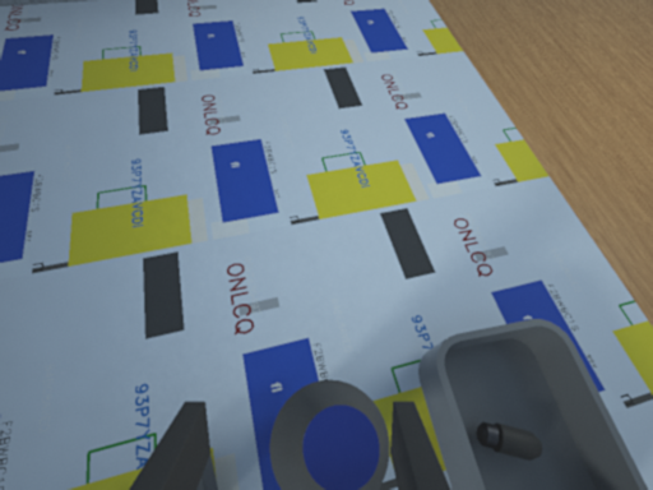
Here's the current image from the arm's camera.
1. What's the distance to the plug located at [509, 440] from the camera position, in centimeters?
about 28.3 centimeters
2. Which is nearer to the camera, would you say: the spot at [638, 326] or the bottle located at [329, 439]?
the bottle located at [329, 439]
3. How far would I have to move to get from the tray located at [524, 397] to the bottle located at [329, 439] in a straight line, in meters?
about 0.263 meters
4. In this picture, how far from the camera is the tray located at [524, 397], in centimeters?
about 32.0 centimeters
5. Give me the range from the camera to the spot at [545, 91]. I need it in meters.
about 1.603 meters
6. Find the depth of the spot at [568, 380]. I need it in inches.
about 11.9 inches
